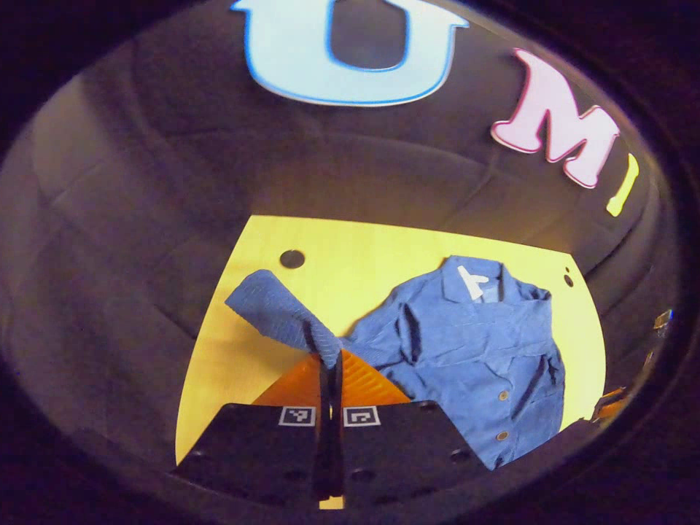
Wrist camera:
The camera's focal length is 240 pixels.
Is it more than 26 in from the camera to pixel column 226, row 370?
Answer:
No.
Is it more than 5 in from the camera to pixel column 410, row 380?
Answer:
Yes.
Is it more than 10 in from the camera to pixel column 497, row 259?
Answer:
Yes.
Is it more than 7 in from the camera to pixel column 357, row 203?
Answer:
Yes.
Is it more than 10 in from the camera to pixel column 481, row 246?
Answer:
Yes.
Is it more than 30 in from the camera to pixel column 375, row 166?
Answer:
No.
